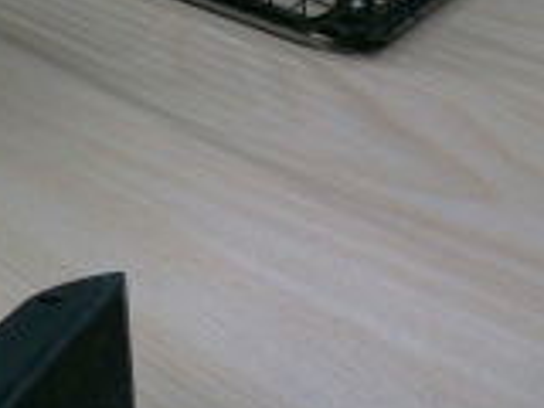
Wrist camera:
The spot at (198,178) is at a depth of 19.2cm.
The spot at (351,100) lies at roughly 21.0cm from the camera.
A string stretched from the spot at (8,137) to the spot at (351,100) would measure 9.6cm.
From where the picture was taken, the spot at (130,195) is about 19.1cm away.
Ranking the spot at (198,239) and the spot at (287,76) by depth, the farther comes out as the spot at (287,76).
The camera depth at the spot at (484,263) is 16.0cm.
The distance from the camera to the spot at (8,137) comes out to 21.4cm.
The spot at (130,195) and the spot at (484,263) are 8.9cm apart.
